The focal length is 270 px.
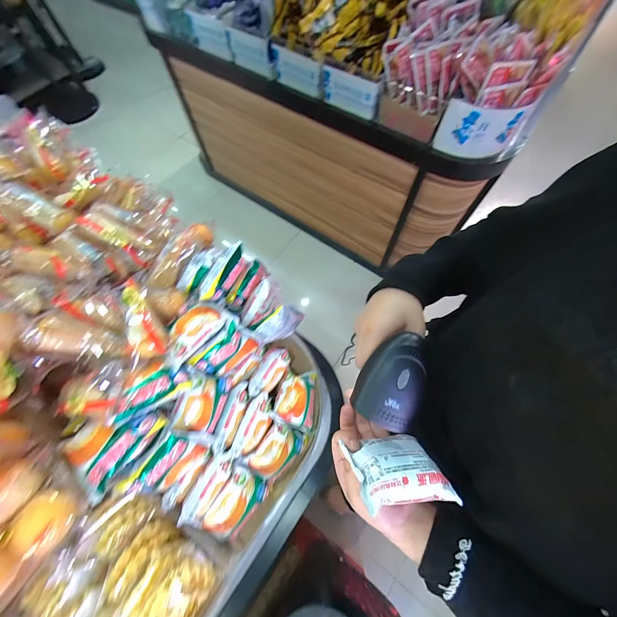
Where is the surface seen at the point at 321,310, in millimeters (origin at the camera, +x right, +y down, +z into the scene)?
(67, 13, 1443)

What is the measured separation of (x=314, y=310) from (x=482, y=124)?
3.193 feet

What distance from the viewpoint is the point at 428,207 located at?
0.966 metres

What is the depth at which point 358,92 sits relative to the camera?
32.13 inches

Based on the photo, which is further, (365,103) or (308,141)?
(308,141)

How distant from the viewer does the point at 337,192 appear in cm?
120.0

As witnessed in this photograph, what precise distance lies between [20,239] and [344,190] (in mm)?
1021

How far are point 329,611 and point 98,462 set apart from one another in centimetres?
36.0

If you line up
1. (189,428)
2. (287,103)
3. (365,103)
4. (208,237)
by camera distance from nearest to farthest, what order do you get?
(189,428) → (208,237) → (365,103) → (287,103)

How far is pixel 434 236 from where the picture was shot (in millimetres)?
1123

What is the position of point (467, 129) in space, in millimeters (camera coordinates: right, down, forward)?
(417, -469, 717)

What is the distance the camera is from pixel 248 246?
2353 mm

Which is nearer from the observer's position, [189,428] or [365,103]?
[189,428]

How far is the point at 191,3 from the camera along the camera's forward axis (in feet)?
3.575

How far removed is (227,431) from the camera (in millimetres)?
395

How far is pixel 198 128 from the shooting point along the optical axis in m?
1.563

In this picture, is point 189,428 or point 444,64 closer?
point 189,428

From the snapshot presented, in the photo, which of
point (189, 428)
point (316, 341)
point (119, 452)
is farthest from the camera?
point (316, 341)

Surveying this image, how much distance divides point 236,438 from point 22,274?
365mm

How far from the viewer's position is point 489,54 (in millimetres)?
667

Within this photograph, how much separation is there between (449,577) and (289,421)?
0.240m

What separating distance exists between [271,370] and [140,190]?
0.396m

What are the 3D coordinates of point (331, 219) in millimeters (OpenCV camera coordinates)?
(118, -451, 1388)
